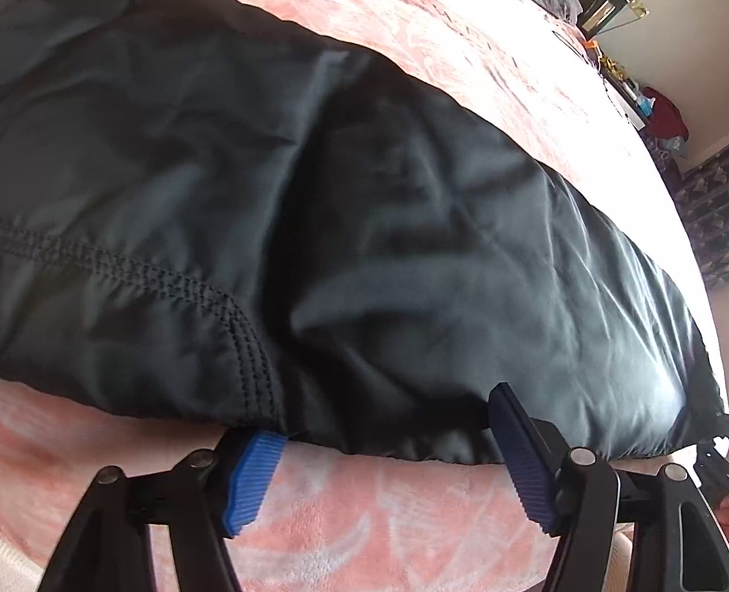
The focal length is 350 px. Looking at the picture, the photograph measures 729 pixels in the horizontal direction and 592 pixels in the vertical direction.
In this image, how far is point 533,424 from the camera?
0.285 feet

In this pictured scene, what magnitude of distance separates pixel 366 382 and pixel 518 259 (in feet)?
0.29

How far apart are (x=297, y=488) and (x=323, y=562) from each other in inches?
1.21

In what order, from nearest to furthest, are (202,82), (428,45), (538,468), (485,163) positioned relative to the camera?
(538,468), (202,82), (485,163), (428,45)

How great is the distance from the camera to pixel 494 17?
488 mm

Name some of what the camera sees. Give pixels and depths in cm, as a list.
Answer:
- black padded pants [289,205]: 11.4 cm
- pink bed [368,528]: 10.8 cm

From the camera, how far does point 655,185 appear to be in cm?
56.6

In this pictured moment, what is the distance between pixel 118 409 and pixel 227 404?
3.7 cm

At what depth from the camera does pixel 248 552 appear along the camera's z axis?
0.09 metres

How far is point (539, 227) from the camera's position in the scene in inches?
6.23

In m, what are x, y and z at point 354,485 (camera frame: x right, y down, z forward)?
(-0.005, 0.069, 0.114)

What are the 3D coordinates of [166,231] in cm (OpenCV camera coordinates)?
(-6.1, -1.9, 9.3)

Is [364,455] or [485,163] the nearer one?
[364,455]

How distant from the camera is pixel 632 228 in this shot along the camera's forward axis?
34.2cm

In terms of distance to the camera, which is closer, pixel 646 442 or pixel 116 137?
pixel 116 137

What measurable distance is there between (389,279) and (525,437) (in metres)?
0.07

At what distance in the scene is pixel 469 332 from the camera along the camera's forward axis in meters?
0.12

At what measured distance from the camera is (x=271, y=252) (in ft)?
0.35
